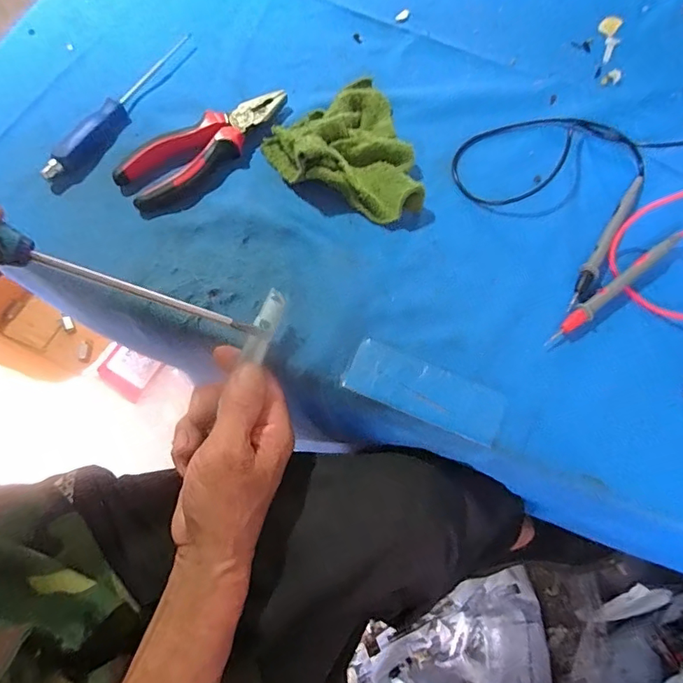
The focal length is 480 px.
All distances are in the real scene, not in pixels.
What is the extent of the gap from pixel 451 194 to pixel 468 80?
5.07 inches

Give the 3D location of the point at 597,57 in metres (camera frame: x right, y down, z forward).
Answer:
(0.248, -0.274, 0.459)

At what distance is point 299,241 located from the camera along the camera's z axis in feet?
1.257

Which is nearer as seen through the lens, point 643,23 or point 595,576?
point 643,23

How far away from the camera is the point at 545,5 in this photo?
48.6 cm

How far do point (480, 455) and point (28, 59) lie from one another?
21.25 inches

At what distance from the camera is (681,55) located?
461 millimetres

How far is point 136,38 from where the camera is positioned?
1.513ft

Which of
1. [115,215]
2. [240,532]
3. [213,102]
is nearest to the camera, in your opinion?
[240,532]

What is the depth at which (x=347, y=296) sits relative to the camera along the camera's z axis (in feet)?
1.205

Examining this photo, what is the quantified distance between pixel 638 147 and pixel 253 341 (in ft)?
1.223

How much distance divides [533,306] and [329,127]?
22.0cm

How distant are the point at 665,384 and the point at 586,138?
8.81 inches

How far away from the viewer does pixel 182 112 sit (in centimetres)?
43.0

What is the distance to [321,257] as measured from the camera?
0.380 meters

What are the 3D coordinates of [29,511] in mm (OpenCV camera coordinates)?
(-230, 125, 350)

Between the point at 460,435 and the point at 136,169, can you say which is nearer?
the point at 460,435

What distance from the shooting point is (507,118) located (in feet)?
1.407

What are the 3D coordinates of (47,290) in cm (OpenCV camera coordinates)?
(-25.0, -4.3, 40.6)

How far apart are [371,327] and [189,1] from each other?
1.298ft

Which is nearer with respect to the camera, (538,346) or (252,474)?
(252,474)

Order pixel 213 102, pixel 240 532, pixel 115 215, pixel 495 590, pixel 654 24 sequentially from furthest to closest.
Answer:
pixel 495 590
pixel 654 24
pixel 213 102
pixel 115 215
pixel 240 532

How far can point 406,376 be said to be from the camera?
34.7 centimetres
